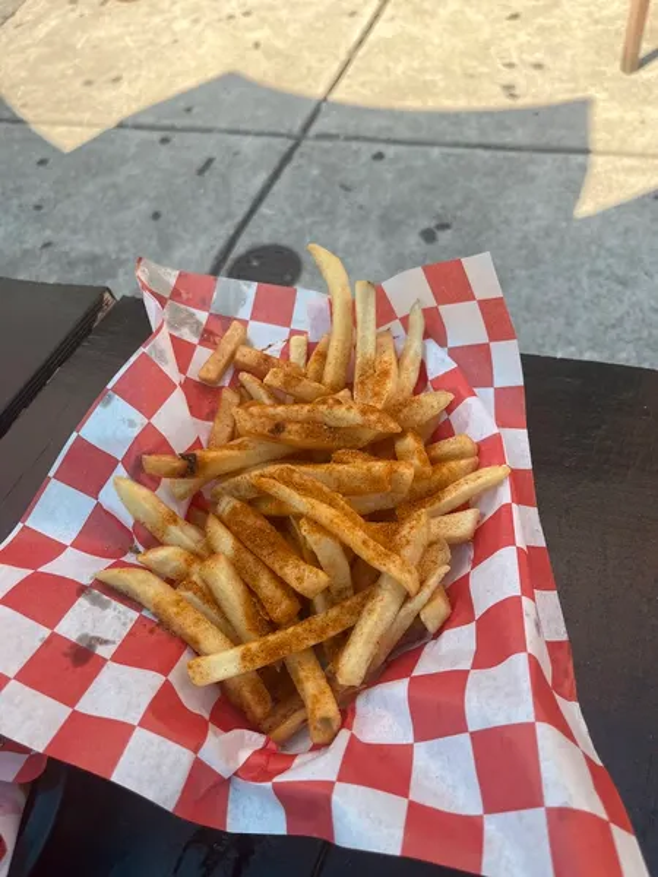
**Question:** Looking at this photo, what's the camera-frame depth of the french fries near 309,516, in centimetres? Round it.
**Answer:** It's 47 cm away.

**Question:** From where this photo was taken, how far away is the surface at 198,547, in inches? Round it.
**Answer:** It's about 20 in away.

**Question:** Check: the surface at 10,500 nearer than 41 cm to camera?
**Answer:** no

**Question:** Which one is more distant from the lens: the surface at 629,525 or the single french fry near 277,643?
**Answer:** The surface at 629,525 is the more distant one.

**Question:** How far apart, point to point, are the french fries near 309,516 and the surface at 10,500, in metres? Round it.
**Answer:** Just about 0.19 m.

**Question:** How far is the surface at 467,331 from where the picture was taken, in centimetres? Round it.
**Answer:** It's 59 cm away.

